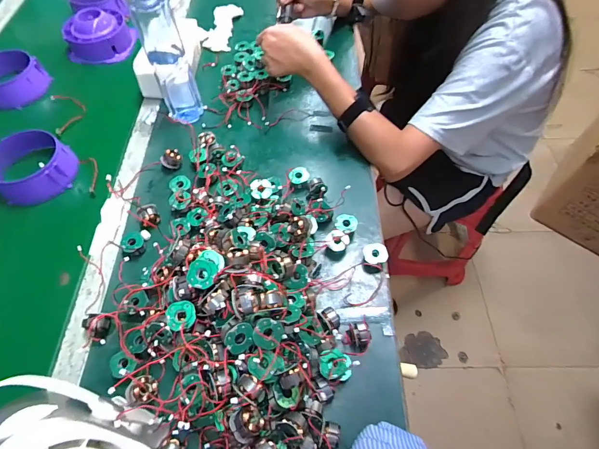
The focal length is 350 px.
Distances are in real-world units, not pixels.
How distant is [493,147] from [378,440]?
24.93 inches

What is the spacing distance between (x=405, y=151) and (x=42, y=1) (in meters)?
1.27

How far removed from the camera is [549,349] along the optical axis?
4.118 feet

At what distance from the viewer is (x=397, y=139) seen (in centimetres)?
56.3

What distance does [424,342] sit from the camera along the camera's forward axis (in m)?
1.13

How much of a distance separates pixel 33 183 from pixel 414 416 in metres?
1.10

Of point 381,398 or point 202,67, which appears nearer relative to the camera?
point 381,398

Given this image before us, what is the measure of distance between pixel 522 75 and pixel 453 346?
840mm

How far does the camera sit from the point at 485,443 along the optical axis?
1005 millimetres

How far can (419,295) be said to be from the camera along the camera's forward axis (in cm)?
121.4

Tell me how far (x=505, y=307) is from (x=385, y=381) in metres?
1.14

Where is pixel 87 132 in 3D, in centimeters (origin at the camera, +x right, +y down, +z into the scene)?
(-78.7, -34.1, 130.4)

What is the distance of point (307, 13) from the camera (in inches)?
28.02

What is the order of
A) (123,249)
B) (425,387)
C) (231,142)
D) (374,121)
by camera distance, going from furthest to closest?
(425,387), (231,142), (374,121), (123,249)

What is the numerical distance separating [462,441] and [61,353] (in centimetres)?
106.6

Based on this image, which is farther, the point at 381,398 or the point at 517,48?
the point at 517,48

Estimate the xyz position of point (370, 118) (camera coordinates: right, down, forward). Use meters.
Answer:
(0.114, -0.170, 0.564)

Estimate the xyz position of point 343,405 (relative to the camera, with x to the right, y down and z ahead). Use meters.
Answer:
(0.052, 0.212, 0.411)

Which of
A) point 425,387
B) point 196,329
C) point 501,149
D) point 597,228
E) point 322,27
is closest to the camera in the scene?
point 196,329

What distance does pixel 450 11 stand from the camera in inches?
20.97

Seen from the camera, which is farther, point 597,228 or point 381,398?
point 597,228

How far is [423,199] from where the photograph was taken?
2.708 ft

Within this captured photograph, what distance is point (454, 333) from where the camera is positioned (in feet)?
3.71
